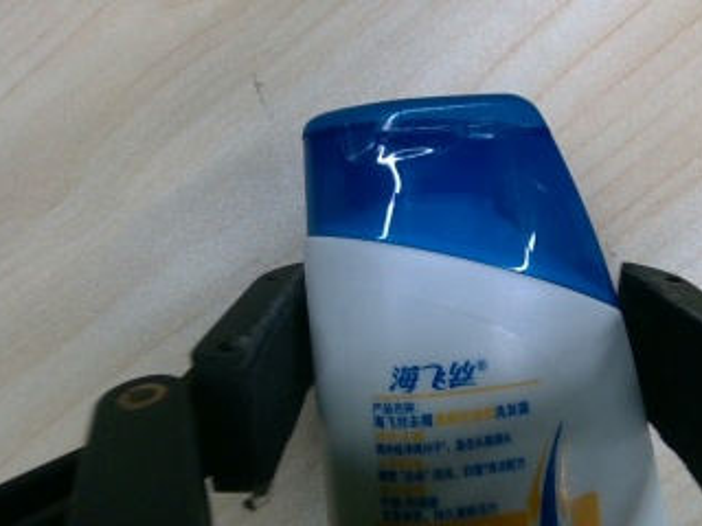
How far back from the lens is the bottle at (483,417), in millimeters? That's 71 mm.
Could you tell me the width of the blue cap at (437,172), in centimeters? It's about 2.6 cm across.
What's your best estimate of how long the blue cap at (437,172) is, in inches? My estimate is 1.8 in.
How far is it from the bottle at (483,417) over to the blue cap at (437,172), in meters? Looks like 0.037 m.
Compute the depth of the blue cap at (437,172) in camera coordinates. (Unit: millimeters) The blue cap at (437,172) sits about 73 mm away.
